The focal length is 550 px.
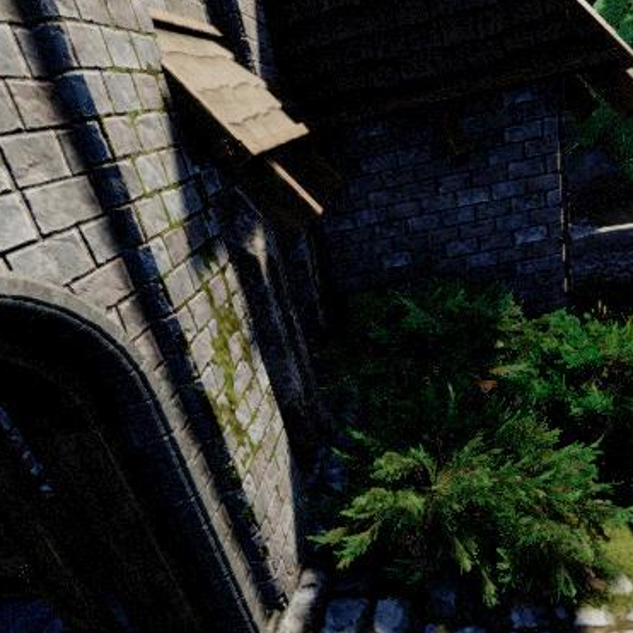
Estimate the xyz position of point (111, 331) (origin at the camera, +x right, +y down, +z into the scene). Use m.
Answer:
(-0.82, 0.08, 2.29)

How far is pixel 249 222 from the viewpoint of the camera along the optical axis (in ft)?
15.0

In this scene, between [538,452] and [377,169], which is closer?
[538,452]

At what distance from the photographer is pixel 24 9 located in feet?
7.97

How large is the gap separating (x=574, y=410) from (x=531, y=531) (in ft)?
5.33

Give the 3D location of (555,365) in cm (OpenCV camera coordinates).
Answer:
(255, 54, 559)

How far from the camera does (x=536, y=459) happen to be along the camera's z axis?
169 inches

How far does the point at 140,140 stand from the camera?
2897 mm

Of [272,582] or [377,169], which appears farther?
[377,169]

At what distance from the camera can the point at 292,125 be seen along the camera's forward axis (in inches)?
196

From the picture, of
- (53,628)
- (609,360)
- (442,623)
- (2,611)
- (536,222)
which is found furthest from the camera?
(536,222)

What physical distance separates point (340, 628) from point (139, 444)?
6.34 ft

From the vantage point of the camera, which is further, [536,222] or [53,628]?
[536,222]

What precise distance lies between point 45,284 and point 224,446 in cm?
146

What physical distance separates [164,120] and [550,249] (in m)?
4.76

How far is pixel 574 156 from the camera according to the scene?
72.1 feet

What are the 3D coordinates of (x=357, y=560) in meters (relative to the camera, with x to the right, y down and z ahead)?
(0.32, 1.87, 3.98)

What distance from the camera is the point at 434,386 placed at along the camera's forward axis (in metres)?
4.89

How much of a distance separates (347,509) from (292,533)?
0.45m

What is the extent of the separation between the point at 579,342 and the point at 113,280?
16.2 feet

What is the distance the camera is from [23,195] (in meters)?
2.18

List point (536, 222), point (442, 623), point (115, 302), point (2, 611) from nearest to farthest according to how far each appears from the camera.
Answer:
1. point (115, 302)
2. point (442, 623)
3. point (2, 611)
4. point (536, 222)

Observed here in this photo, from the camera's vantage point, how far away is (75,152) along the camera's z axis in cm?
255
